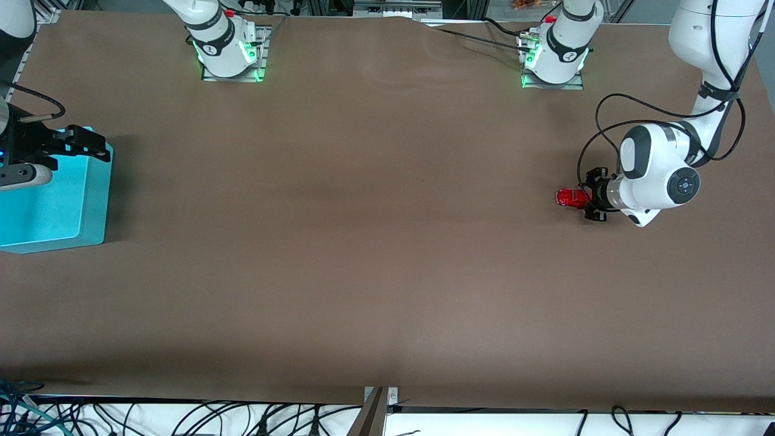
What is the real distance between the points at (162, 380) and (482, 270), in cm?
85.1
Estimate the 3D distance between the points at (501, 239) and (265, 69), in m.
0.897
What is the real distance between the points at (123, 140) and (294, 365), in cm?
85.0
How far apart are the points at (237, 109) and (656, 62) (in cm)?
134.6
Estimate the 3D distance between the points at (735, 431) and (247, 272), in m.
1.273
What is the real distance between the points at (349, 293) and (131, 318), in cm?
56.2
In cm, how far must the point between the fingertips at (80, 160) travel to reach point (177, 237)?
42.1
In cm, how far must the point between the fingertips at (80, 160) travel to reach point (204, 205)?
42.7
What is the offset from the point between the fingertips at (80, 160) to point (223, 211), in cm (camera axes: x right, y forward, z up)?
8.1, 41.6, -8.2
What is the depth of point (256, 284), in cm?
104.6
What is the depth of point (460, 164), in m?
1.157
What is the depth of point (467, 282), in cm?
104.8
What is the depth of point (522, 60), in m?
1.269
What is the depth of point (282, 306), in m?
1.028
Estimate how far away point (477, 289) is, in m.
1.045
